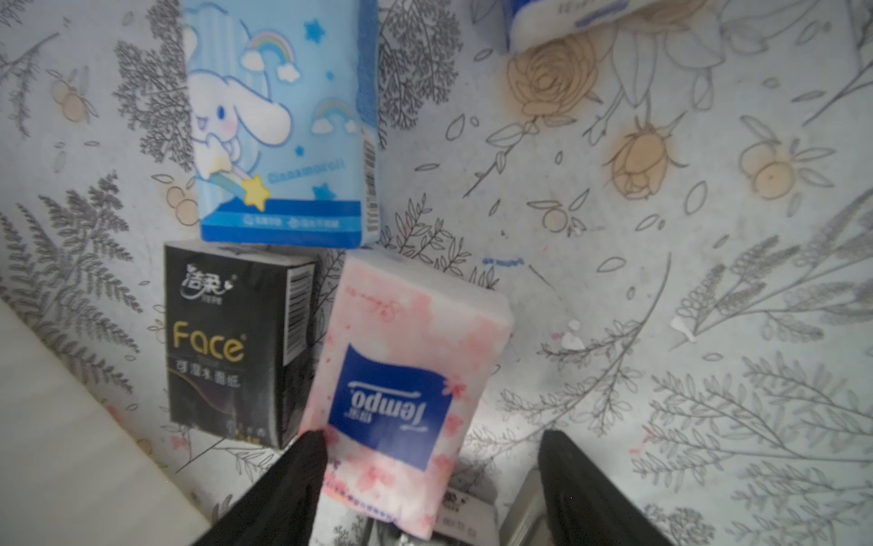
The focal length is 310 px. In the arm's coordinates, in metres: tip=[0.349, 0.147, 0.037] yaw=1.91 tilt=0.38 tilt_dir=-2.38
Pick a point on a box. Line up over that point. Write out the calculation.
Box: at (238, 290)
Where the gripper would land: (434, 447)
Offset right in the image ≈ -0.064 m
Offset up in the image ≈ 0.044 m
Image right, in the arm's axes = (cos(yaw), sin(yaw)) = (cos(1.91), sin(1.91)) = (-0.333, 0.943)
Image up, in the arm's axes = (-sin(yaw), cos(yaw)) = (-0.943, -0.333)
Move = offset right · image right + offset up · image up = -0.064 · (-0.333, 0.943) + 0.044 · (-0.943, -0.333) = (-0.020, -0.075) m
Goal = tip + move = (0.349, 0.147) + (-0.020, -0.075) = (0.329, 0.072) m
Length of the move = √((-0.020)² + (-0.075)²) = 0.078 m
Lined up to begin with (within 0.02 m)? 0.078 ≥ 0.02, so no
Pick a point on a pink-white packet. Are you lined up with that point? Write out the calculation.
Pink-white packet: at (419, 328)
Where the gripper would land: (434, 447)
Offset right in the image ≈ -0.003 m
Offset up in the image ≈ 0.036 m
Image right, in the arm's axes = (cos(yaw), sin(yaw)) = (cos(1.91), sin(1.91)) = (-0.333, 0.943)
Image up, in the arm's axes = (-sin(yaw), cos(yaw)) = (-0.943, -0.333)
Move = offset right · image right + offset up · image up = -0.003 · (-0.333, 0.943) + 0.036 · (-0.943, -0.333) = (-0.033, -0.015) m
Goal = tip + move = (0.349, 0.147) + (-0.033, -0.015) = (0.316, 0.132) m
Length of the move = √((-0.033)² + (-0.015)²) = 0.036 m
Lined up (within 0.02 m)? 0.036 ≥ 0.02, so no
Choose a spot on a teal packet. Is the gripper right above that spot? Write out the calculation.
Teal packet: at (280, 61)
Where the gripper would land: (434, 447)
Offset right in the image ≈ -0.040 m
Offset up in the image ≈ 0.103 m
Image right, in the arm's axes = (cos(yaw), sin(yaw)) = (cos(1.91), sin(1.91)) = (-0.333, 0.943)
Image up, in the arm's axes = (-sin(yaw), cos(yaw)) = (-0.943, -0.333)
Move = offset right · image right + offset up · image up = -0.040 · (-0.333, 0.943) + 0.103 · (-0.943, -0.333) = (-0.084, -0.072) m
Goal = tip + move = (0.349, 0.147) + (-0.084, -0.072) = (0.265, 0.075) m
Length of the move = √((-0.084)² + (-0.072)²) = 0.111 m
Lined up (within 0.02 m)? 0.111 ≥ 0.02, so no
